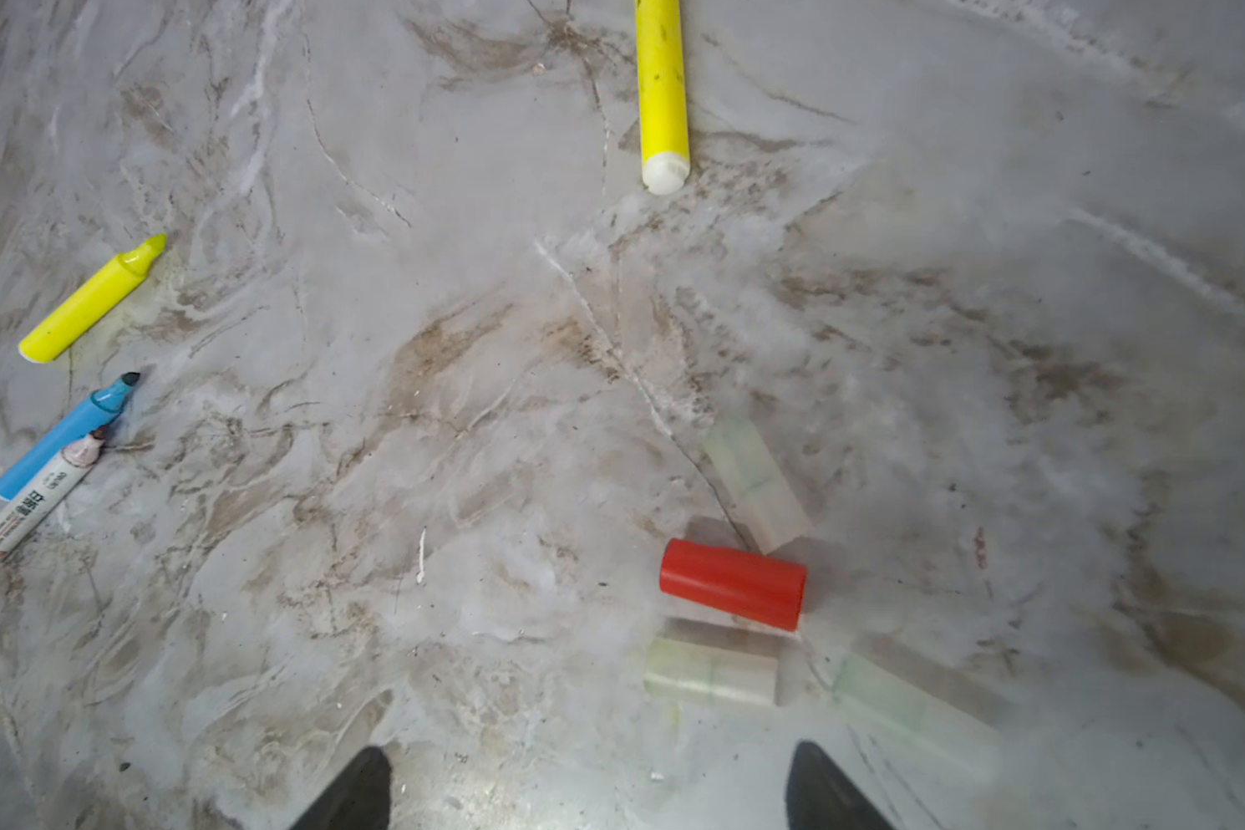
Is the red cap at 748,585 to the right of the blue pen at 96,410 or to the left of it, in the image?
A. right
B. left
A. right
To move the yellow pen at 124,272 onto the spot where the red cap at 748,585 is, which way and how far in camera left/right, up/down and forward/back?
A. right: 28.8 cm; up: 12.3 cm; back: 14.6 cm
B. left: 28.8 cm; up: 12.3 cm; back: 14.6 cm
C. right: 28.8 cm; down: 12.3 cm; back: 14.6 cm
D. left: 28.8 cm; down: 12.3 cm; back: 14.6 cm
C. right: 28.8 cm; down: 12.3 cm; back: 14.6 cm
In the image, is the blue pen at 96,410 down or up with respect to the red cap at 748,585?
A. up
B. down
A. up
